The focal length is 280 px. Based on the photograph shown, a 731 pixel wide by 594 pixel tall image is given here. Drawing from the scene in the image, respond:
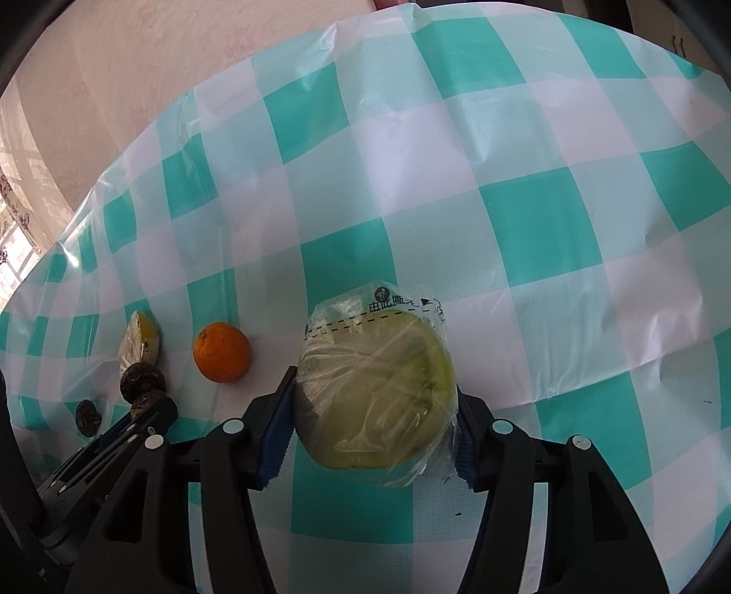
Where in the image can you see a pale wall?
(114, 91)

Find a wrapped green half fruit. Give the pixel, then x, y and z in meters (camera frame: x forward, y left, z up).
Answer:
(377,389), at (0.089, -0.003, -0.028)

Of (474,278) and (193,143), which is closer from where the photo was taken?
(474,278)

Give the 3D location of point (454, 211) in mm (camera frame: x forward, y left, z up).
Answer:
(141, -47, 49)

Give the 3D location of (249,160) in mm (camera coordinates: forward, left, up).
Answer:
(168, 83, 101)

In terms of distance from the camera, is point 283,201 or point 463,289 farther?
point 283,201

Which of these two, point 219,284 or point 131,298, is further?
point 131,298

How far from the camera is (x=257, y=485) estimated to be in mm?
62

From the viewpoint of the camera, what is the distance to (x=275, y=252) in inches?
7.10

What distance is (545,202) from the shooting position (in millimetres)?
121

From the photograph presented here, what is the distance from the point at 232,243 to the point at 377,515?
19.5cm

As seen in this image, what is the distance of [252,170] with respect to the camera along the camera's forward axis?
171mm

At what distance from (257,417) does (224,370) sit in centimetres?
8.3

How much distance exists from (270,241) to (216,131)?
0.100 meters

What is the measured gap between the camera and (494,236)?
0.133m

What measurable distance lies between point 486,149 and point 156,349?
283 millimetres

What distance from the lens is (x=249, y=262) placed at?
0.612 ft

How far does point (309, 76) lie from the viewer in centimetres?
13.8

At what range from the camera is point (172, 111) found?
0.502ft
